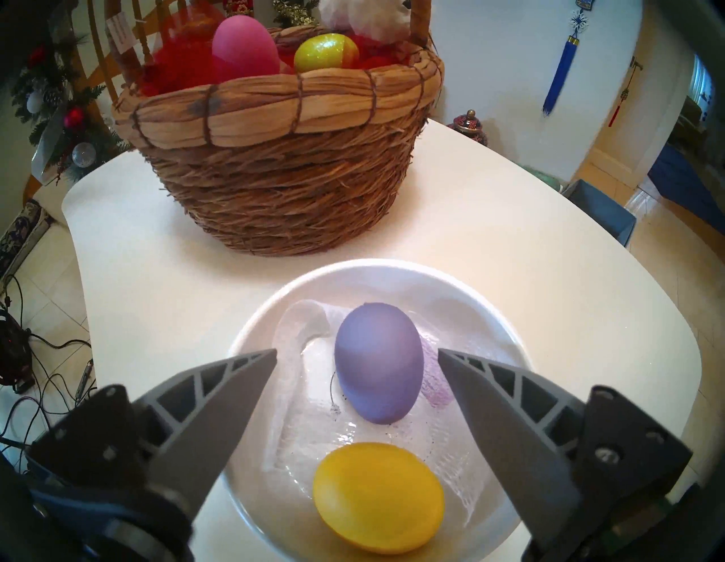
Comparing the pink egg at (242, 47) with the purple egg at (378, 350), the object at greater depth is the pink egg.
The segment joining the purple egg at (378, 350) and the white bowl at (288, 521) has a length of 2.9 inches.
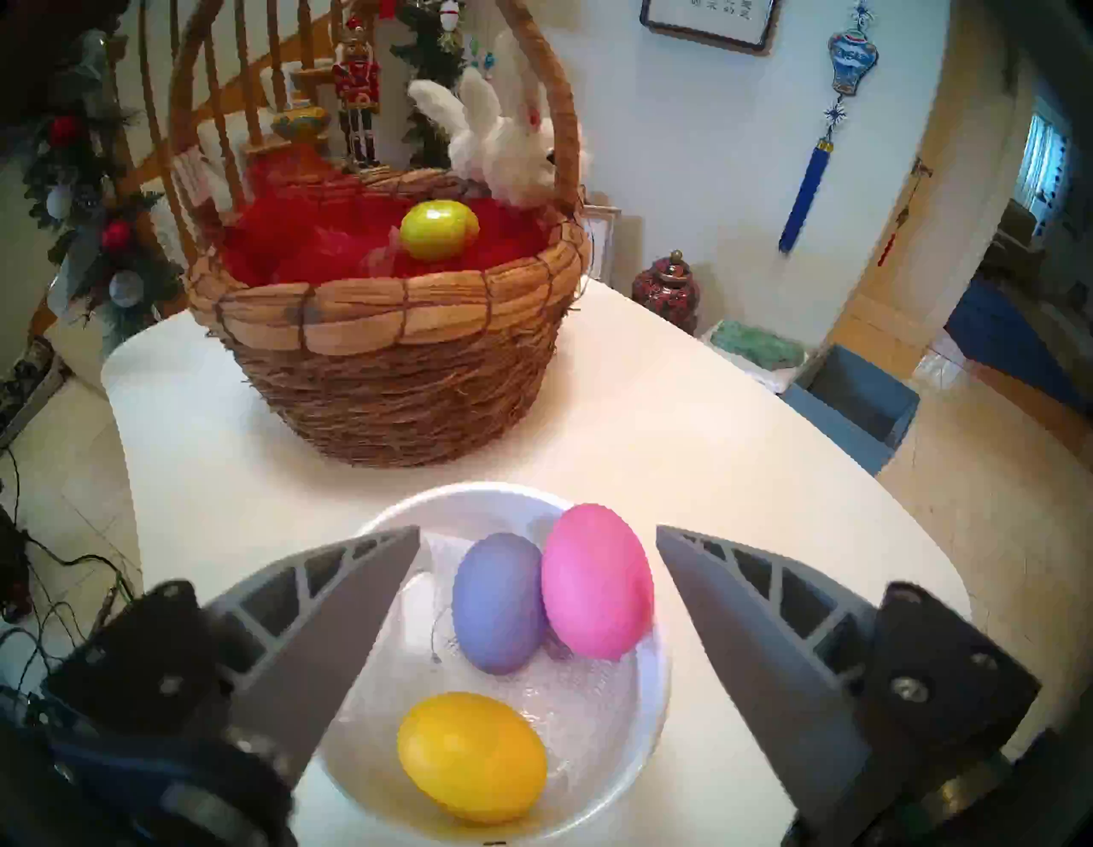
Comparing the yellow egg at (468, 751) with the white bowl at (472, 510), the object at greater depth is the white bowl.
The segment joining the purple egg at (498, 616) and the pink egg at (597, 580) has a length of 1.7 inches.
